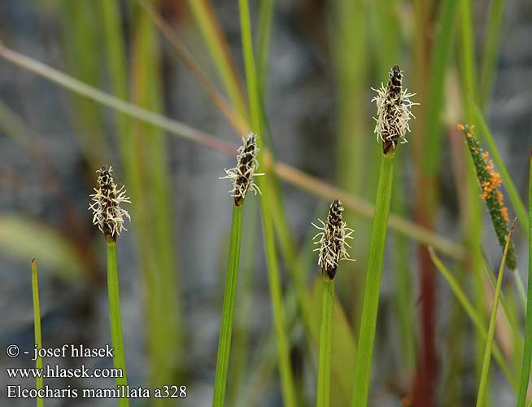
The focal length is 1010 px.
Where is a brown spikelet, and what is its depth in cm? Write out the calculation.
Location: (333, 240)
Opposite edges: (329, 277), (337, 199)
Size in the image = sqrt((337 - 329)^2 + (277 - 199)^2) = 78 px
Actual size: about 1.3 cm
Depth = focal length * actual size / size in the image = 1010 * 1.3 / 78 = 16.8 cm
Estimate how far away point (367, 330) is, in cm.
17.8
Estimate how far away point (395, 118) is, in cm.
16.6
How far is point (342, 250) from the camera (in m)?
0.17
